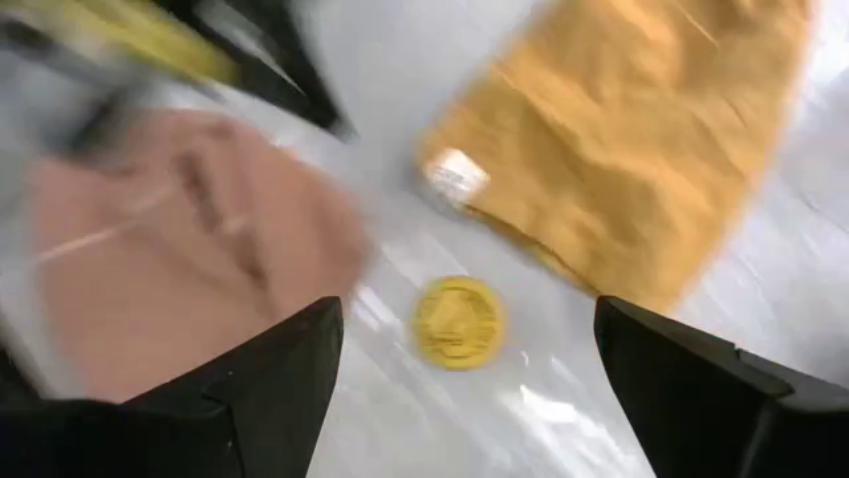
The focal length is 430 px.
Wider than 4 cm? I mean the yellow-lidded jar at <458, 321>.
Yes.

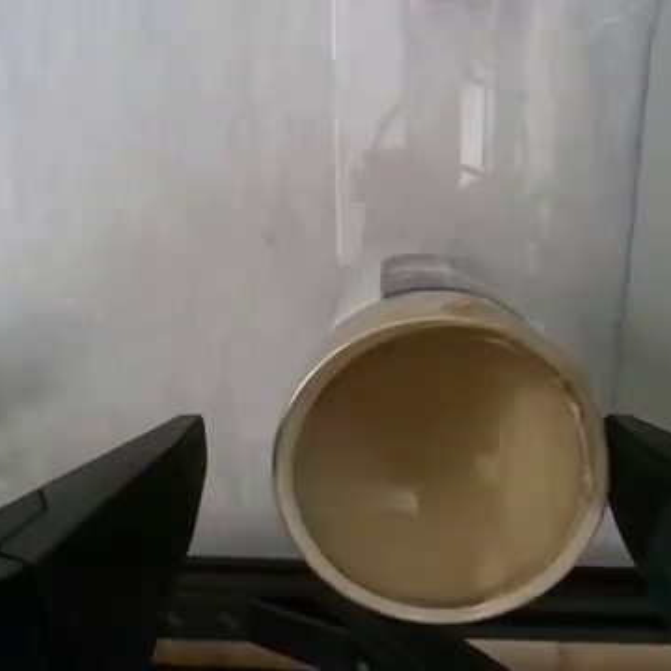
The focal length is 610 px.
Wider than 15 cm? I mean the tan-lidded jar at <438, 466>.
No.

